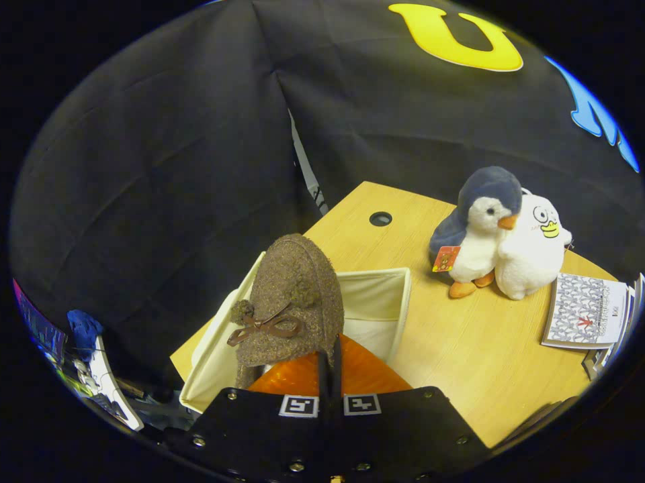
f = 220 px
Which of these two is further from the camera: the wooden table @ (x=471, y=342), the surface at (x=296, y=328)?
wooden table @ (x=471, y=342)
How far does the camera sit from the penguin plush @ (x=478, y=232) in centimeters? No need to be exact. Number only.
27
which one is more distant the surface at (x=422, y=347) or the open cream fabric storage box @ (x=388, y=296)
surface at (x=422, y=347)
